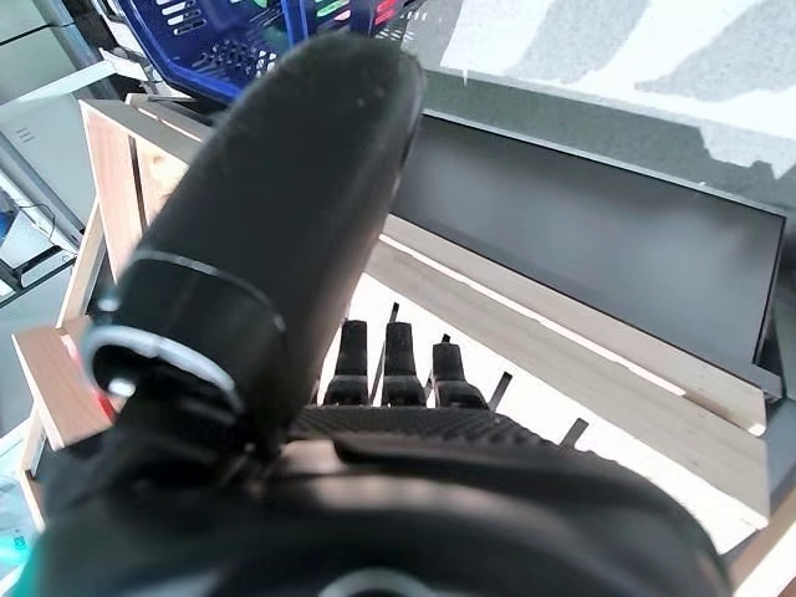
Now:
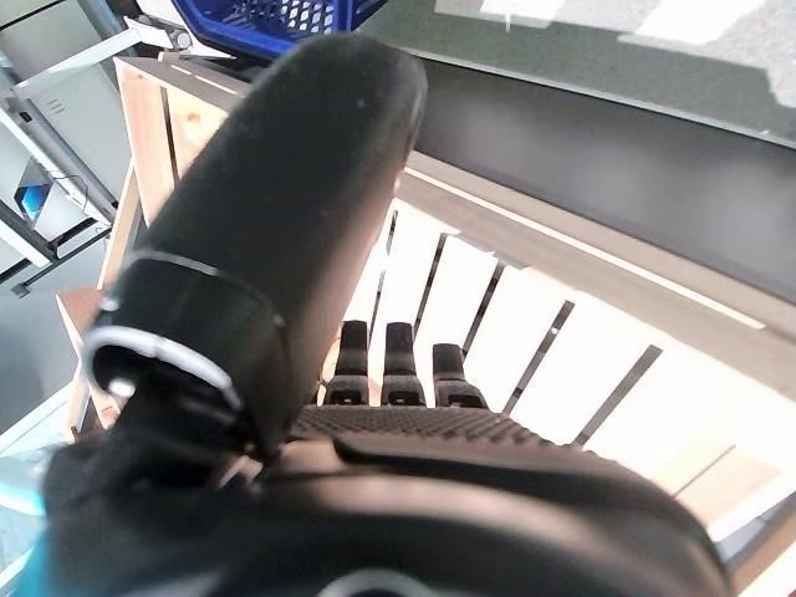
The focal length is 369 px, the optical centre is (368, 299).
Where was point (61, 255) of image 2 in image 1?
[25, 284]
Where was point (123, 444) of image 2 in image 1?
on the gripper
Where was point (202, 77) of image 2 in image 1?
[167, 122]
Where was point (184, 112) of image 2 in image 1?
[150, 153]
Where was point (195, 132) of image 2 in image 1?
[162, 172]
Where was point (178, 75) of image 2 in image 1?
[144, 119]
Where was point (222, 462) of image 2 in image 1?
on the gripper
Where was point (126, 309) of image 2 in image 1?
on the gripper
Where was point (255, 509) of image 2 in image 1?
on the gripper
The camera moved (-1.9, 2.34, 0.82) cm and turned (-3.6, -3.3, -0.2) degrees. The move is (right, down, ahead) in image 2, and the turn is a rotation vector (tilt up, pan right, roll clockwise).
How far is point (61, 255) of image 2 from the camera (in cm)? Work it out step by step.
In image 1: (25, 284)
Lens distortion: small
Without the rotation = (25, 284) rotated by (3.6, 3.3, 0.2) degrees = (61, 261)
Disparity in y = 261 - 255 = 6 px, too small to triangulate
Estimated depth ≈ 177.8 cm
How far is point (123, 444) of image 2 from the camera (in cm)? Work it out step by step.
In image 1: it moves with the camera, so can't triangulate
Estimated depth ≈ 4.9 cm
